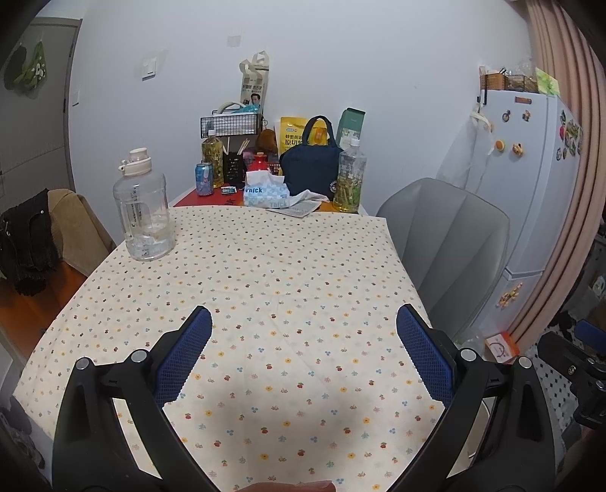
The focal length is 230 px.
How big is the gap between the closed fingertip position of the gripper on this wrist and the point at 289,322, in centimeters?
22.1

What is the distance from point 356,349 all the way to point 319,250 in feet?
0.856

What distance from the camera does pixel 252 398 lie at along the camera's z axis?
22.1 centimetres

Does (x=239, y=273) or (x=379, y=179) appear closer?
(x=239, y=273)

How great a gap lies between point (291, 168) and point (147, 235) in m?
0.514

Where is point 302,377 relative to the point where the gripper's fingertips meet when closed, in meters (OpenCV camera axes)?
(0.000, 0.132, 0.123)

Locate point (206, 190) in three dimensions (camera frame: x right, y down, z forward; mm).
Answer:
(-345, -185, 774)

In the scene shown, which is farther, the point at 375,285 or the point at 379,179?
the point at 379,179

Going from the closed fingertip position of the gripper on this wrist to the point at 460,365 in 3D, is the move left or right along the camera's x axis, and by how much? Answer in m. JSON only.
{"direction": "right", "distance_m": 0.057}

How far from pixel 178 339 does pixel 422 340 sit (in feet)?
0.330

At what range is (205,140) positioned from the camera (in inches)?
31.22

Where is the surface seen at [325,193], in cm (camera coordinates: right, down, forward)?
(8.0, -16.8, 79.2)

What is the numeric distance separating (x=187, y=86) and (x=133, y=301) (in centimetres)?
106.1

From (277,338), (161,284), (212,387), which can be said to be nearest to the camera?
(212,387)

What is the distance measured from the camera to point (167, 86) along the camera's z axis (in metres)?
0.841

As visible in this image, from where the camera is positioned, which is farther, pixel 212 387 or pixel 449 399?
pixel 212 387

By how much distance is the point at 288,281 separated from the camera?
0.415 meters

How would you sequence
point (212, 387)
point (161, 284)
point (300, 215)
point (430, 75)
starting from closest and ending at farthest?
point (212, 387), point (161, 284), point (300, 215), point (430, 75)

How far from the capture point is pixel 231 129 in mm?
867

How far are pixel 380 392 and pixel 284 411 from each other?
120mm

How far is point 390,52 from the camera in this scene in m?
0.787

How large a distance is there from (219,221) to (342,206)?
385mm

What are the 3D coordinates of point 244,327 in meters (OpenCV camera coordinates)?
(-0.084, 0.125, 0.315)

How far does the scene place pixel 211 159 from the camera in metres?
0.816

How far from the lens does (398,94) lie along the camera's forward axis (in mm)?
901

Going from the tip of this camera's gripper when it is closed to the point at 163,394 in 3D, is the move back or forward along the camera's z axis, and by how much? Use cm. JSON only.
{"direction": "back", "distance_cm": 7.3}

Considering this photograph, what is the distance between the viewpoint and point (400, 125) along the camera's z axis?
978 mm
